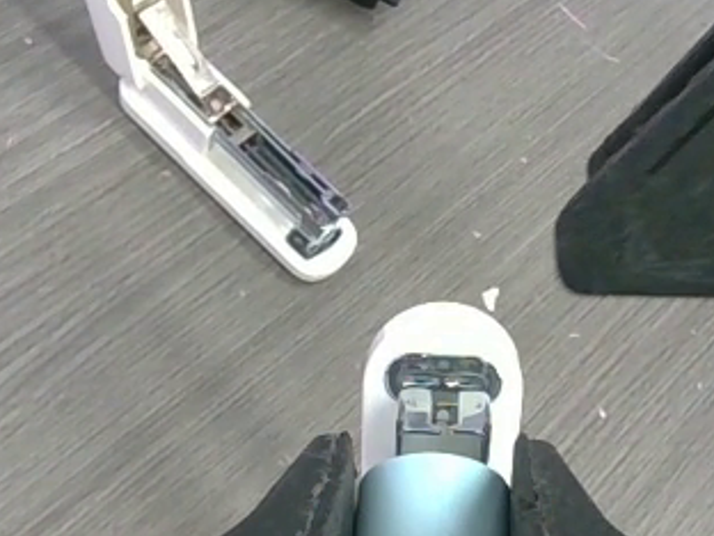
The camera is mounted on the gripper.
> Tell me the distance from the viewpoint to pixel (353, 271). Give it in cm.
Around 38 cm
> Tell me the distance from the viewpoint to pixel (467, 326). Give it in cm.
Around 16 cm
> Tell me the distance from the viewpoint to pixel (536, 434). Give it in cm.
Around 37 cm
